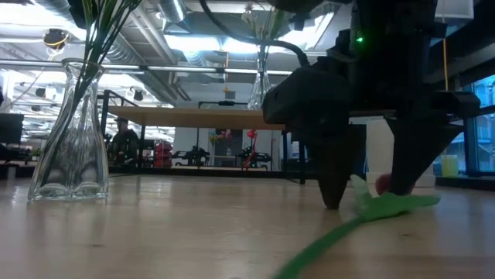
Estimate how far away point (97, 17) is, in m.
0.47
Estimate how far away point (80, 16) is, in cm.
42.7
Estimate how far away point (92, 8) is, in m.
0.47
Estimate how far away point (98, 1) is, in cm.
46.1
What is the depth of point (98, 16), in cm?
47.0
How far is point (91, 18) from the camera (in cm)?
46.0
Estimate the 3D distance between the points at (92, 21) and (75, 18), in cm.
3.0
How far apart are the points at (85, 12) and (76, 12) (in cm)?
3.1
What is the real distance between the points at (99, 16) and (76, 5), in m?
0.04
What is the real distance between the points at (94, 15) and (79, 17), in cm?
4.1
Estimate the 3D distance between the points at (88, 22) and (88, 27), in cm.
1.7
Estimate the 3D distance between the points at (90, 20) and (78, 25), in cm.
2.5
